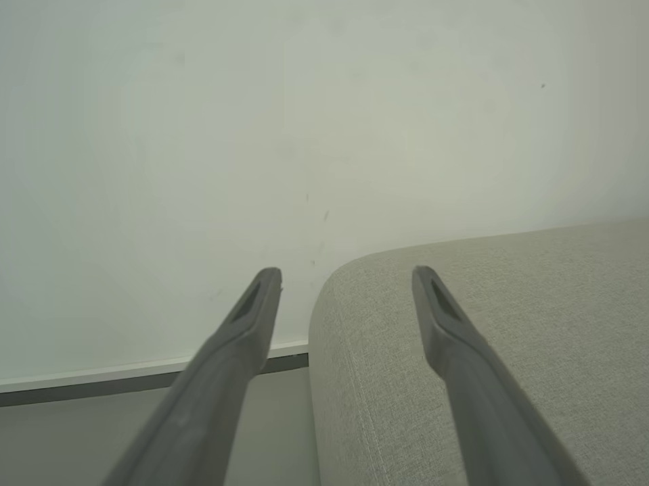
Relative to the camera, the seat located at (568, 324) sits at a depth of 27 centimeters.
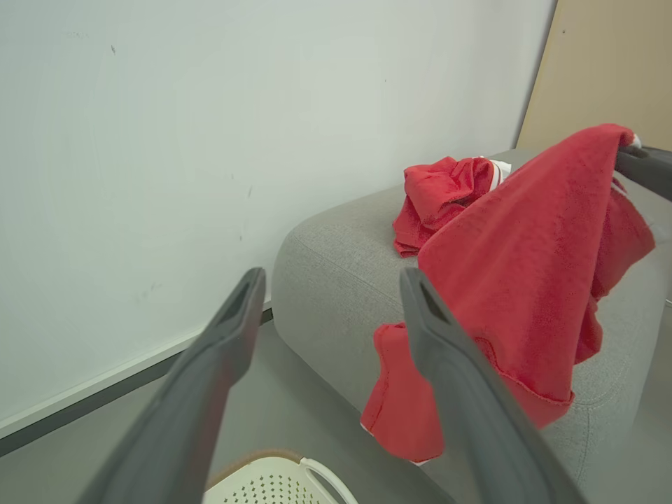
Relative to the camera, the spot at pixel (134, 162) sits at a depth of 51 centimeters.
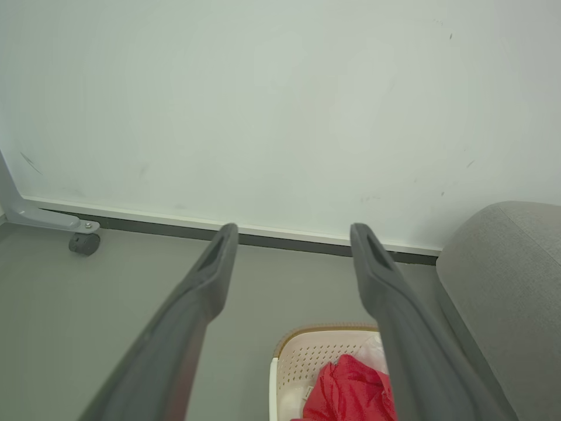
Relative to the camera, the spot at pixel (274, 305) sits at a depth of 65 centimeters.
